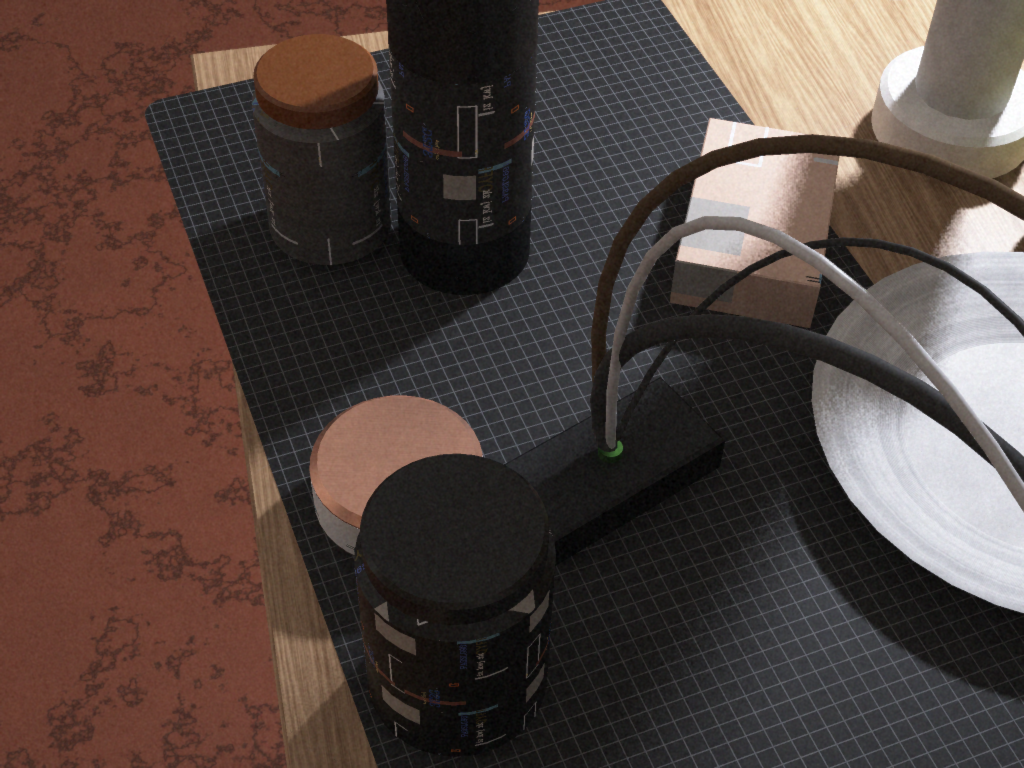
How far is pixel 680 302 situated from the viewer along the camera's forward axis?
85.6 centimetres

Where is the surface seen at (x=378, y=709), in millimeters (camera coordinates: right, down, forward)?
(-60, 145, 677)

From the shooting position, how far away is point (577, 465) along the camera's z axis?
75.1 centimetres

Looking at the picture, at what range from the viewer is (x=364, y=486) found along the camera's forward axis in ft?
2.392

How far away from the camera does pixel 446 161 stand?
0.785 meters

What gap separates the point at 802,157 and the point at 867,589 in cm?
27.8

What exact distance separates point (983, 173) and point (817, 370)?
214 mm

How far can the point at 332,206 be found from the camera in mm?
832

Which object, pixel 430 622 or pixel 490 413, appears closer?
pixel 430 622

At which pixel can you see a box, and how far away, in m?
(767, 200), 0.866 m

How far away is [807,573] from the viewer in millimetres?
743

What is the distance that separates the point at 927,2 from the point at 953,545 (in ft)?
1.533

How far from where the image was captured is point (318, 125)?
791 mm

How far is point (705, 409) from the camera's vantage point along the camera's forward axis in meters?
0.809

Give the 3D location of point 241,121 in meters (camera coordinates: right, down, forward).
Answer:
(-0.170, -0.165, 0.955)

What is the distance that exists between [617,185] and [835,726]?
37.1 cm

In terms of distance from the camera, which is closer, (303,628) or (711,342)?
(303,628)

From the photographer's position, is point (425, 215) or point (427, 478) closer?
point (427, 478)
